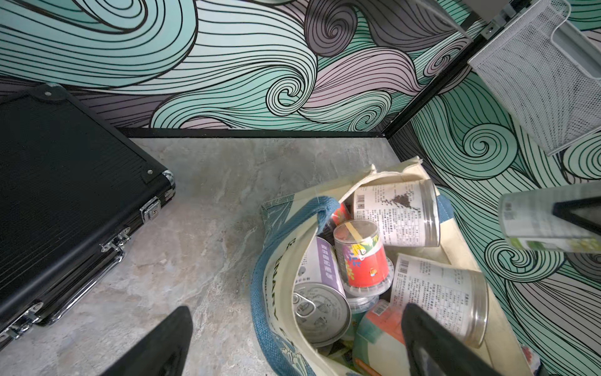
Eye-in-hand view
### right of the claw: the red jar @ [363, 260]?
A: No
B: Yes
B

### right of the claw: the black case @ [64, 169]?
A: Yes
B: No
B

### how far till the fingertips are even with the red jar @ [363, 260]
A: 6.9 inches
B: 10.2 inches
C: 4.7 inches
C

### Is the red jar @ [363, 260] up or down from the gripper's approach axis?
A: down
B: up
A

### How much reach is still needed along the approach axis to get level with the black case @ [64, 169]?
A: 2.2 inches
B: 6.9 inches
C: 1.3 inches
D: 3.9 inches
B

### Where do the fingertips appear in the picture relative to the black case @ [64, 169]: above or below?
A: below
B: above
A

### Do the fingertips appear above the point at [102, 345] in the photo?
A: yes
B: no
A

